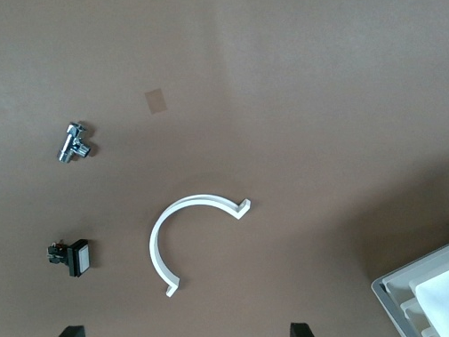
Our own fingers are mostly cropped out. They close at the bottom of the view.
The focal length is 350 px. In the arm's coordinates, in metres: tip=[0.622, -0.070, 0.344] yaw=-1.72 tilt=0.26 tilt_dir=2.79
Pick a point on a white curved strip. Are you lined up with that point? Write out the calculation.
White curved strip: at (215, 201)
Spot straight below the gripper: (216, 162)
Offset right in the image ≈ -0.002 m
Offset up in the image ≈ -0.054 m
Image right, in the arm's axes = (cos(yaw), sin(yaw)) = (cos(-1.72), sin(-1.72)) = (-0.149, -0.989)
Image up, in the arm's axes = (-sin(yaw), cos(yaw)) = (0.989, -0.149)
Move = offset right × image right + offset up × image up = -0.002 × (-0.149, -0.989) + (-0.054) × (0.989, -0.149) = (-0.053, 0.010) m
New position = tip + move = (0.622, -0.070) + (-0.053, 0.010) = (0.569, -0.060) m
Length of the move = √((-0.053)² + 0.010²) = 0.054 m
Lined up (within 0.02 m)? 0.054 ≥ 0.02, so no
